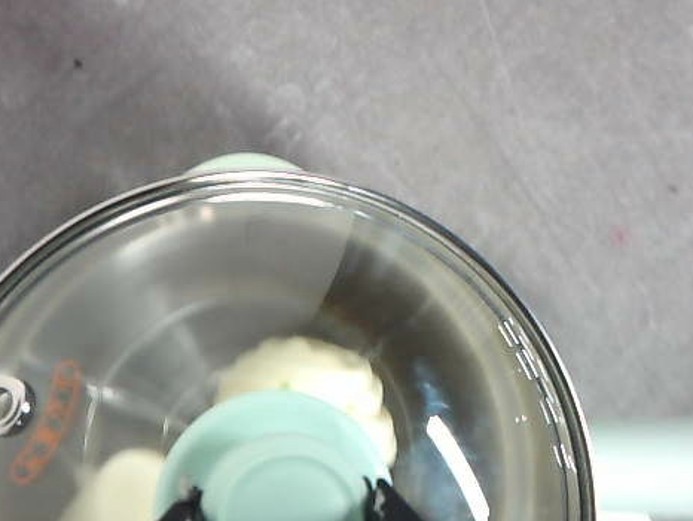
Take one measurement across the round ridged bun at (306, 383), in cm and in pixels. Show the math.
Physical size ~ 4.6 cm
Endpoints: (238, 357), (390, 416)
Size in pixels = sqrt((390 - 238)**2 + (416 - 357)**2) = 163 px
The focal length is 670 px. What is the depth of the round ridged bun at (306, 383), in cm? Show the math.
Depth = focal length * physical size / size in pixels = 670 * 4.6 / 163 = 18.9 cm
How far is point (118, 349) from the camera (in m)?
0.176
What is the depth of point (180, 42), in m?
0.323
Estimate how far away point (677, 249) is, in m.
0.335
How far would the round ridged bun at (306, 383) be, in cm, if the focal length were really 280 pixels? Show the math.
Depth = focal length * physical size / size in pixels = 280 * 4.6 / 163 = 7.9 cm
